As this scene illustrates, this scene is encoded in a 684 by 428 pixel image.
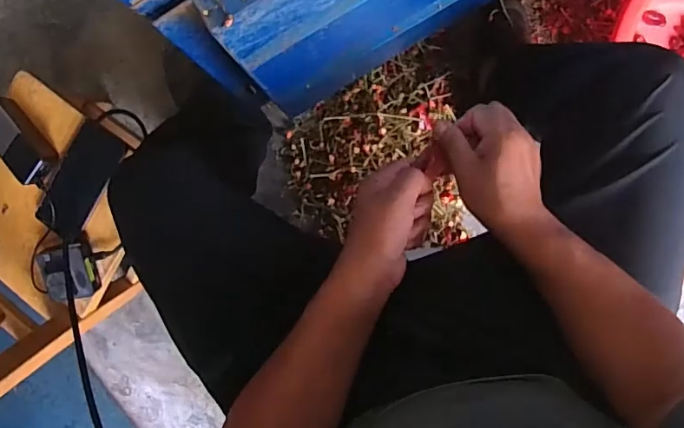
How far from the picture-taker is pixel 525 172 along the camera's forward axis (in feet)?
1.506

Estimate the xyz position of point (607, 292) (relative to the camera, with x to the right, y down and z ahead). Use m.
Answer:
(0.220, 0.069, 0.402)

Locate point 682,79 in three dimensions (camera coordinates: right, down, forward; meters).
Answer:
(0.333, -0.127, 0.433)

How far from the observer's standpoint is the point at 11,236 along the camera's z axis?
670mm

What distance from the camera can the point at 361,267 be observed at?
0.443 meters

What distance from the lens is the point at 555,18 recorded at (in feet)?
3.031

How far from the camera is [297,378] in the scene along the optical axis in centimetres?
42.6

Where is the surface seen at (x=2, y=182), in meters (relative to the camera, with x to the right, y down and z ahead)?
(-0.497, -0.036, 0.663)

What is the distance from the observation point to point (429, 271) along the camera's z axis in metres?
0.993

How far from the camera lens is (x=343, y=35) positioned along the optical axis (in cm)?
52.1

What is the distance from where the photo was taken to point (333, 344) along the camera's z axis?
0.436m

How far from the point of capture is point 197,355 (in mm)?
477
